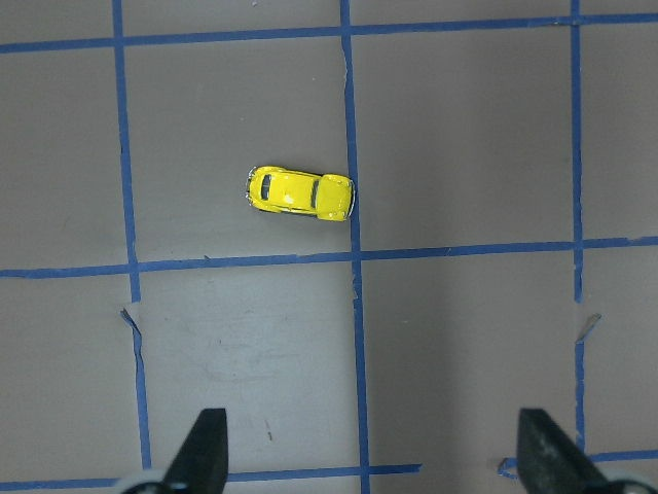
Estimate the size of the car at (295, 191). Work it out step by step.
Physical span ~ 11.2 cm
Opposite edges: (247, 185), (354, 200)
Span in pixels = sqrt((354 - 247)**2 + (200 - 185)**2) = 108 px
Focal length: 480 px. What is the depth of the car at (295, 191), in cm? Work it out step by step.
Depth = focal length * physical span / span in pixels = 480 * 11.2 / 108 = 49.8 cm
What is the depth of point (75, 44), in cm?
49.8
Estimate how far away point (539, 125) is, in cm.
50.7
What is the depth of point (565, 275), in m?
0.518
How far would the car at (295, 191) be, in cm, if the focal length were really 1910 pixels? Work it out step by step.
Depth = focal length * physical span / span in pixels = 1910 * 11.2 / 108 = 198.1 cm
